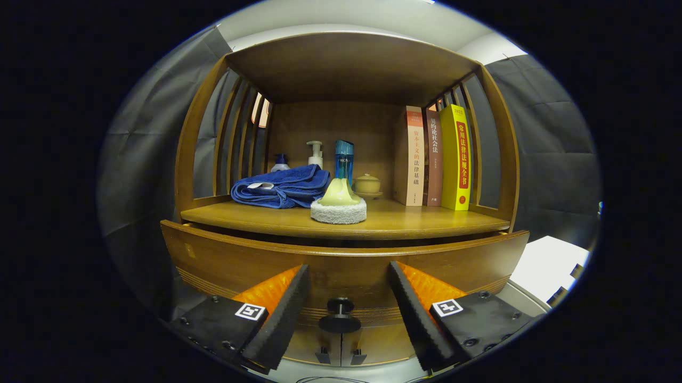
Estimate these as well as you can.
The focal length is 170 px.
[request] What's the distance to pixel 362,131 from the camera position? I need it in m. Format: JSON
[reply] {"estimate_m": 0.554}
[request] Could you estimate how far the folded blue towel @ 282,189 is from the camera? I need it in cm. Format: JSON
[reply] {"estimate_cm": 31.5}
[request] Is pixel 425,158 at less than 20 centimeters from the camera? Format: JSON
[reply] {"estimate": false}
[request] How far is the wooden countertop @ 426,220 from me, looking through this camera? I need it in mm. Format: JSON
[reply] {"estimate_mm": 249}
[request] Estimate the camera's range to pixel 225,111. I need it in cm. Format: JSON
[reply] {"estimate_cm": 28.7}
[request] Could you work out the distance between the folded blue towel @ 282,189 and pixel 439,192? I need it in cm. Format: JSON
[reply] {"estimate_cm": 35.9}
